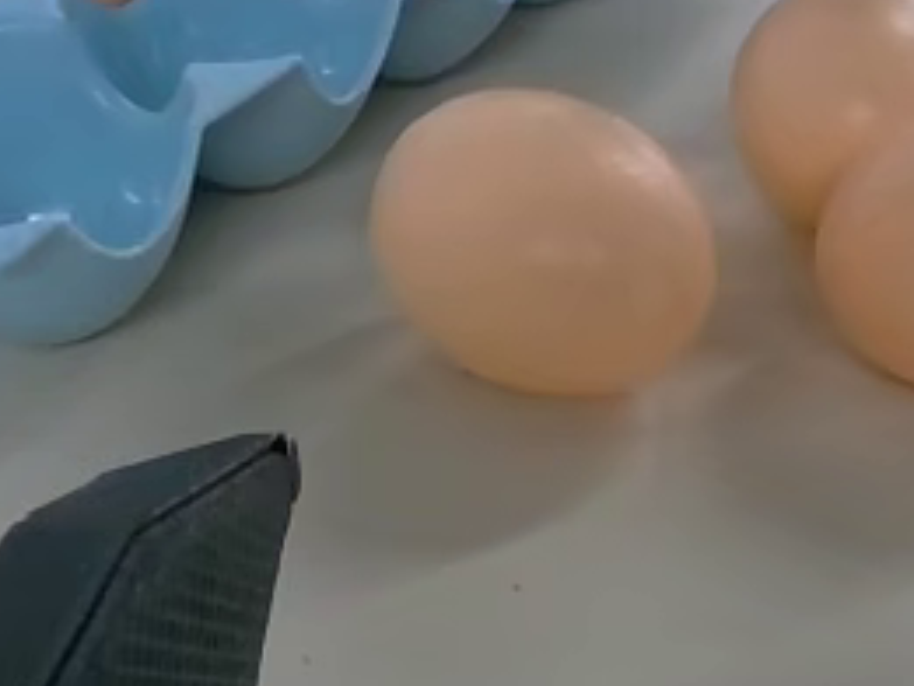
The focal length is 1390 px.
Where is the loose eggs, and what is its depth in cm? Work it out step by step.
Position in the image: (544, 239)
Opposite edges: (420, 120), (665, 365)
Apparent size = √((665 − 420)² + (365 − 120)²) = 346 px
Real size ≈ 4.7 cm
Distance from the camera = focal length × real size / apparent size = 1390 × 4.7 / 346 = 18.9 cm
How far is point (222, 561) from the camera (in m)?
0.086
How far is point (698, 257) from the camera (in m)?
0.184
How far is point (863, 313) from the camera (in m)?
0.192
